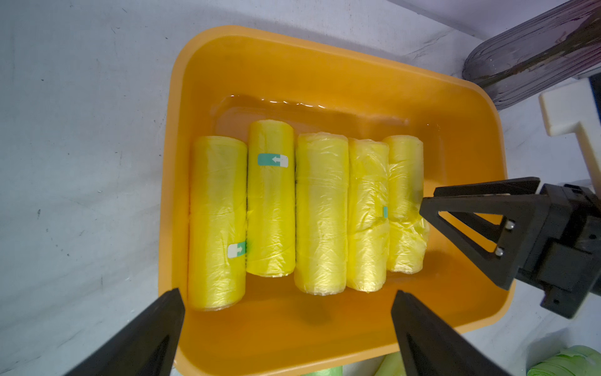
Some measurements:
### How wide does the hand have to open to take the roll at (218, 163)?
3.9 centimetres

### Which sits closer to the camera, the storage box or the roll at (218, 163), in this frame?
The roll

